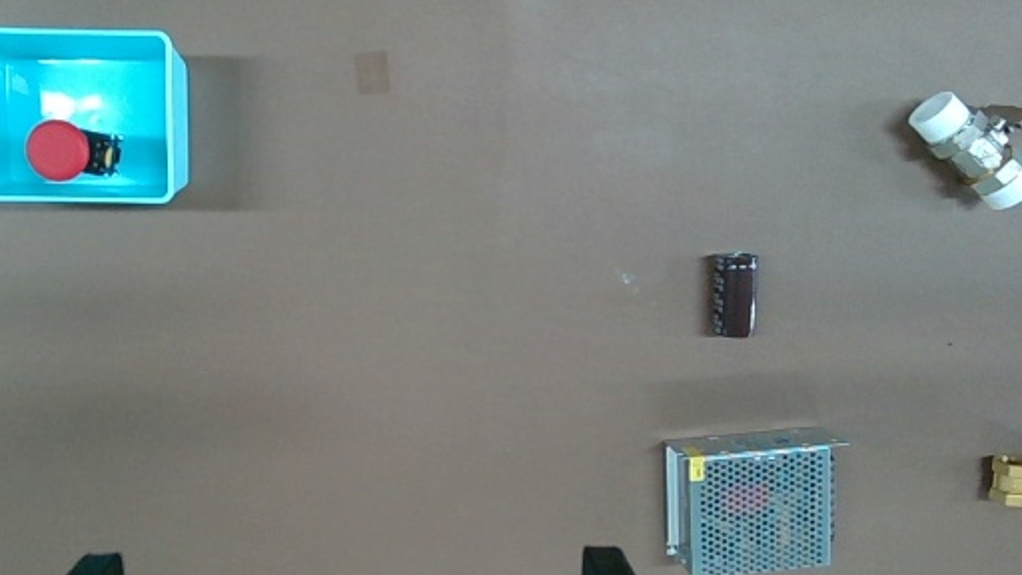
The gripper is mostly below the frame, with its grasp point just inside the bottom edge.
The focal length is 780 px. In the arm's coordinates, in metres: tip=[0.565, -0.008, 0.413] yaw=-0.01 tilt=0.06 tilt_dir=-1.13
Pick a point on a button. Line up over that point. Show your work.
Button: pixel (56, 150)
Going straight down, the gripper lands at: (378, 276)
Offset right in the image ≈ -0.200 m
Offset up in the image ≈ 0.096 m
Image right, in the arm's axes = (cos(yaw), sin(yaw)) = (cos(-0.01), sin(-0.01)) = (1.000, -0.010)
Image up, in the arm's axes = (-sin(yaw), cos(yaw)) = (0.010, 1.000)
Move = offset right * image right + offset up * image up = -0.200 * (1.000, -0.010) + 0.096 * (0.010, 1.000) = (-0.199, 0.098) m
Goal = tip + move = (0.565, -0.008) + (-0.199, 0.098) = (0.366, 0.090) m
Length of the move = sqrt((-0.199)^2 + 0.098^2) = 0.222 m
Already lined up (within 0.02 m)? 0.222 >= 0.02, so no
